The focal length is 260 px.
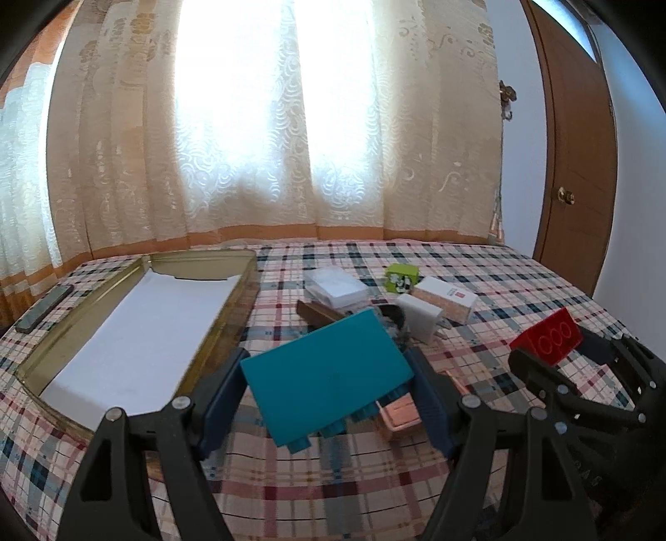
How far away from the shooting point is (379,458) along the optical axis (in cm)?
13.5

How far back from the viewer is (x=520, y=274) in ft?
1.334

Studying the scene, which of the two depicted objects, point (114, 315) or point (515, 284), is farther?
point (515, 284)

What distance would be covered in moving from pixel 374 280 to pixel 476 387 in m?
0.220

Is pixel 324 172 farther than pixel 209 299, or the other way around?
pixel 324 172

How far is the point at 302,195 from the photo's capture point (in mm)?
482

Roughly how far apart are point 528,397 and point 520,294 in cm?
24.0

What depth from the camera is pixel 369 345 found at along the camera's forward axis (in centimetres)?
10.4

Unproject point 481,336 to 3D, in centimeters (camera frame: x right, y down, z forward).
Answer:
(17.7, 5.9, 24.6)

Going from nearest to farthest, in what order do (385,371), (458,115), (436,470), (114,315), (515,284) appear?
(385,371), (436,470), (114,315), (515,284), (458,115)

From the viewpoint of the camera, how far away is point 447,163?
467 mm

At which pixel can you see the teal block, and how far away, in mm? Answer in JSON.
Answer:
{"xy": [325, 375], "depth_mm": 95}

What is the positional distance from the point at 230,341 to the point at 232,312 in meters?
0.027

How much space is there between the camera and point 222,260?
0.338 metres

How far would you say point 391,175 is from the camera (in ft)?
1.594

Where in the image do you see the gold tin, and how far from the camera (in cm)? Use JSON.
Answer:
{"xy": [217, 333], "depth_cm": 18.2}

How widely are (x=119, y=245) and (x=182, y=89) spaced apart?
0.387 m

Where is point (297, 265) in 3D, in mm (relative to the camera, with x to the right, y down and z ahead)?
(-46, -31, 416)

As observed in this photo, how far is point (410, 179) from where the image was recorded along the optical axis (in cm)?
49.0
